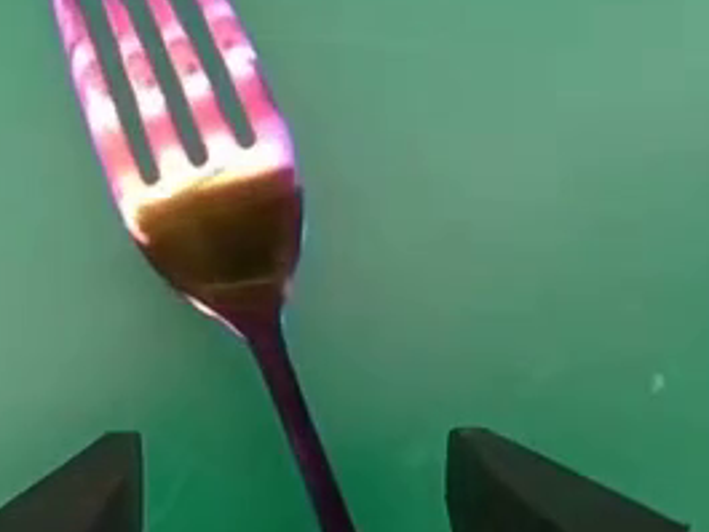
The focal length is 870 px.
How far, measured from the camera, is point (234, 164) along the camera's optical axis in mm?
126

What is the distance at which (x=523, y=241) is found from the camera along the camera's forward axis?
141mm

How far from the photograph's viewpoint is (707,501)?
14.0 cm

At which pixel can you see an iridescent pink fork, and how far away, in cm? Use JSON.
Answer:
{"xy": [215, 212], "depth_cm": 12.5}

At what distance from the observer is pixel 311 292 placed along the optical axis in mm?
134

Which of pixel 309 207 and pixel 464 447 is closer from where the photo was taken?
pixel 464 447

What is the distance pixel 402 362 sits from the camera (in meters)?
0.135

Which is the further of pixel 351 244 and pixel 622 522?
pixel 351 244

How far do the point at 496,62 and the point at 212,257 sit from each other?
2.19 inches

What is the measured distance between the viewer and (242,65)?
131 mm

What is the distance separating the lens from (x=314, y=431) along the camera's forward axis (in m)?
0.131

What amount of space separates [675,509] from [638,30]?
0.246 ft

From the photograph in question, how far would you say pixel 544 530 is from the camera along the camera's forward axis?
0.269ft

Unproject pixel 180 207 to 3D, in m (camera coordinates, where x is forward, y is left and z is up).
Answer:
(0.124, 0.025, 0.008)

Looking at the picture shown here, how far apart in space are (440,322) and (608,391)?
0.028m

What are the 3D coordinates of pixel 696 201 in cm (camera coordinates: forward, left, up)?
(14.6, -5.2, 1.0)

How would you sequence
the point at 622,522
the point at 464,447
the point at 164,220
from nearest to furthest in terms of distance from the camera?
the point at 622,522
the point at 464,447
the point at 164,220

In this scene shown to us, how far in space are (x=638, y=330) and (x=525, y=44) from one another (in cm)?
4.8
